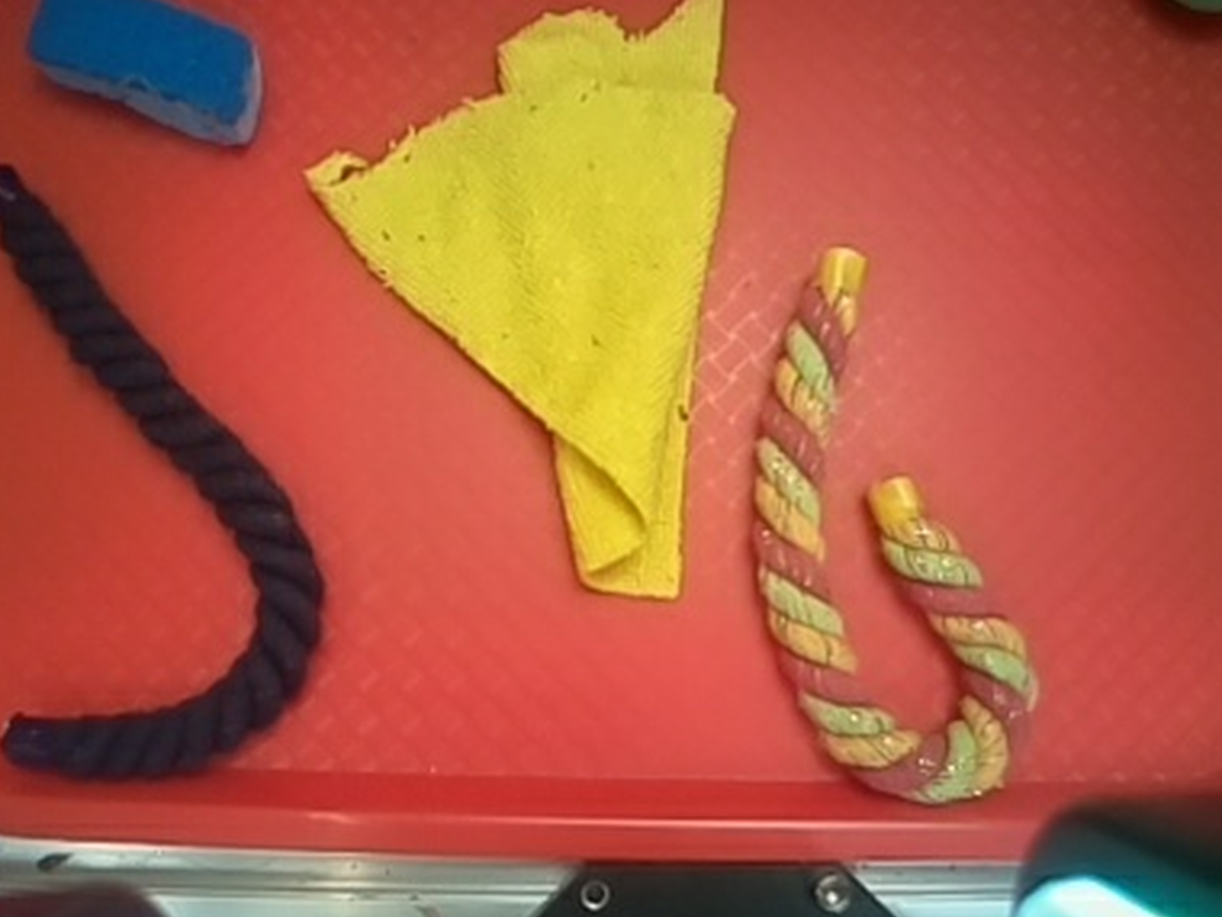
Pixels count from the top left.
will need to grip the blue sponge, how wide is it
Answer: It measures about 30 millimeters.
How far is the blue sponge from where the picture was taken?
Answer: Roughly 281 millimeters from the viewpoint.
